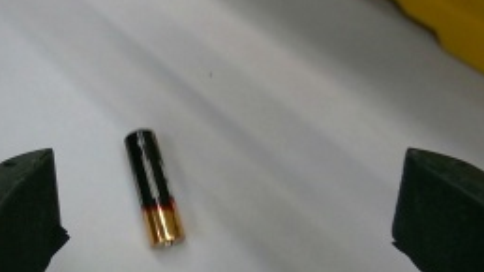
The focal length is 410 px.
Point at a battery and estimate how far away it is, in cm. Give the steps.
Location: (160, 211)
Edges: (137, 130), (168, 244)
Size in pixels = √((168 - 137)² + (244 - 130)²) = 118 px
True size ≈ 4.9 cm
Distance from the camera = focal length × true size / size in pixels = 410 × 4.9 / 118 = 17.0 cm
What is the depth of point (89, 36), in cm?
21.4
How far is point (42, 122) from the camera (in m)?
0.19
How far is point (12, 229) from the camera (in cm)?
7.5
